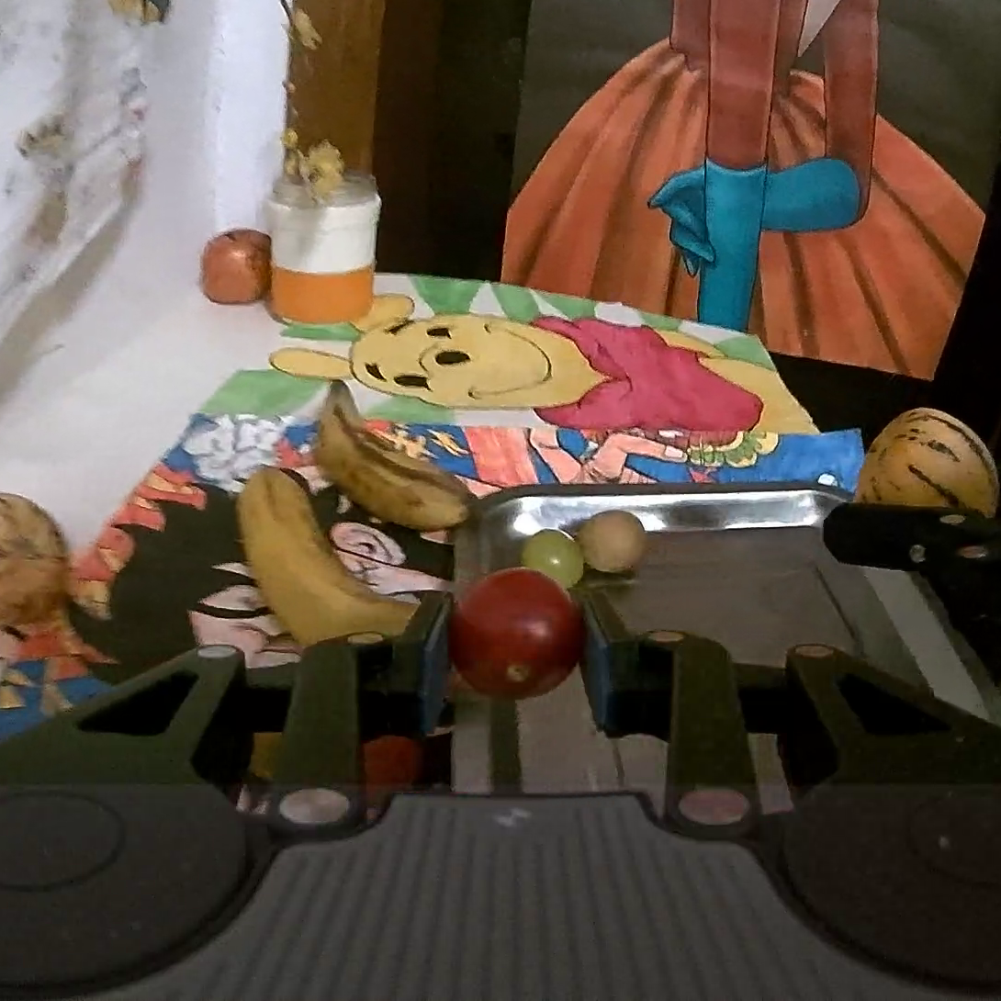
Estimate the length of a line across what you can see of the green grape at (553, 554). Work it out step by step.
True size ≈ 2.6 cm
Opposite edges: (527, 540), (583, 571)
Apparent size = √((583 - 527)² + (571 - 540)²) = 64 px
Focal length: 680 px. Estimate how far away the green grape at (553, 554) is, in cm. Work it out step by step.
Depth = focal length · true size / apparent size = 680 · 2.6 / 64 = 27.6 cm
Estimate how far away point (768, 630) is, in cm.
25.6
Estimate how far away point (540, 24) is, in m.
0.634
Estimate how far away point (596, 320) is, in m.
0.541
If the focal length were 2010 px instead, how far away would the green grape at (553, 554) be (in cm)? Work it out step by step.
Depth = focal length · true size / apparent size = 2010 · 2.6 / 64 = 81.7 cm
